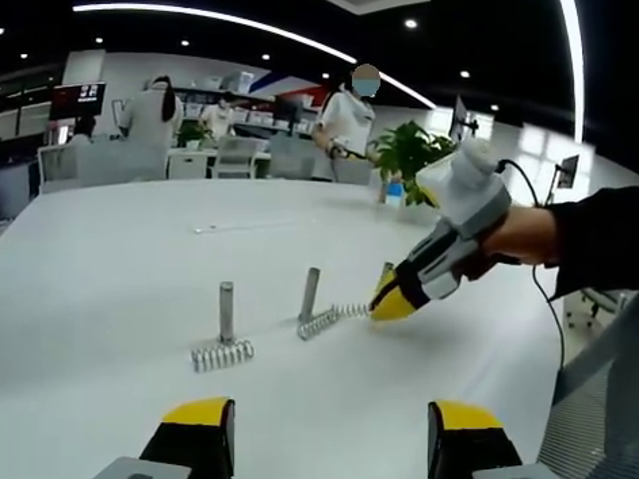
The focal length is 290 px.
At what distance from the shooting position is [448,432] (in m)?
0.07

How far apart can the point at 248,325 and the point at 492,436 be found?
0.24m

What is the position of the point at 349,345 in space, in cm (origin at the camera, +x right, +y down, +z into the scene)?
(2.9, 10.3, 26.3)

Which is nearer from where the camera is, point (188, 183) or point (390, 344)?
point (390, 344)

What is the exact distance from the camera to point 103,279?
0.28m

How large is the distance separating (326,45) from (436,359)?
4.92 metres

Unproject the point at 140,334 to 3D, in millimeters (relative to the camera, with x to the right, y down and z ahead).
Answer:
(-168, 82, 217)

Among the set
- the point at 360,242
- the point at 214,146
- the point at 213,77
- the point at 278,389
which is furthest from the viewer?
the point at 213,77

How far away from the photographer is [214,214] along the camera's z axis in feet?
2.02

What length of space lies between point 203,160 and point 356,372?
2.92 metres

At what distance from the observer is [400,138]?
87.8cm

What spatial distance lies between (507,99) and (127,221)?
5721 mm

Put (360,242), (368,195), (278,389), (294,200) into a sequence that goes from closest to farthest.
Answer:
1. (278,389)
2. (360,242)
3. (294,200)
4. (368,195)

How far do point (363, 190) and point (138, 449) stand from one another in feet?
4.72

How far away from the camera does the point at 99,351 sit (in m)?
0.18

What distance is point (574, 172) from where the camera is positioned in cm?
183.6

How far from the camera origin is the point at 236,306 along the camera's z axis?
295 mm

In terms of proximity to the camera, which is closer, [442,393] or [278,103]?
[442,393]

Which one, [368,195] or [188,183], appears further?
[368,195]

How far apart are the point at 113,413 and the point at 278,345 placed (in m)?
0.16

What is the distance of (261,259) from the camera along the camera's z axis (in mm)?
424

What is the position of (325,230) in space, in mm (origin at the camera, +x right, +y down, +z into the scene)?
(13, -19, 630)

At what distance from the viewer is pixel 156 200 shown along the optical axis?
66.6cm
